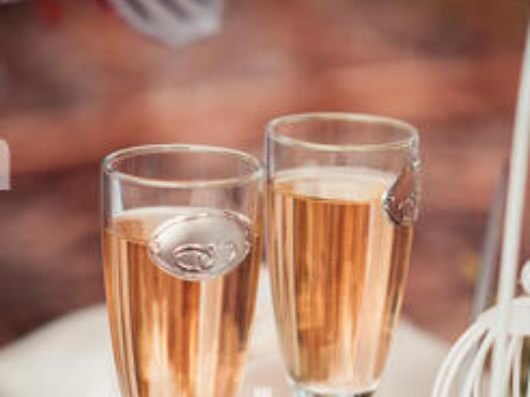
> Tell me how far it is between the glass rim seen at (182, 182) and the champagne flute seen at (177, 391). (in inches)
About 2.8 inches.
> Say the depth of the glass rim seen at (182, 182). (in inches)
Maybe 30.8 inches.
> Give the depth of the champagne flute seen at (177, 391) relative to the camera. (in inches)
It's roughly 31.3 inches from the lens.
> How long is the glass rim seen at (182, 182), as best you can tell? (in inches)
2.1 inches or so.
